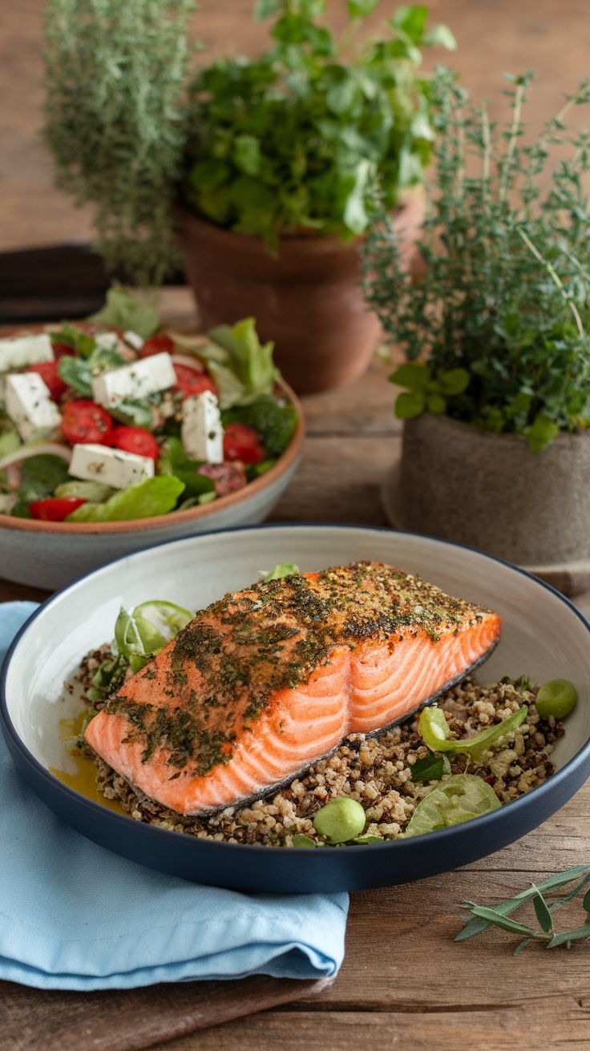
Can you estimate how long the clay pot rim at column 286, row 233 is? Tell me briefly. It comes to about 0.144 m.
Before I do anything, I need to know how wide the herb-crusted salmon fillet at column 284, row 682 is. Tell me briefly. It's about 0.074 m across.
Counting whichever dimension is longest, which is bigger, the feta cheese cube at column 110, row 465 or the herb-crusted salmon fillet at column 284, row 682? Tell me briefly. The bigger one is the herb-crusted salmon fillet.
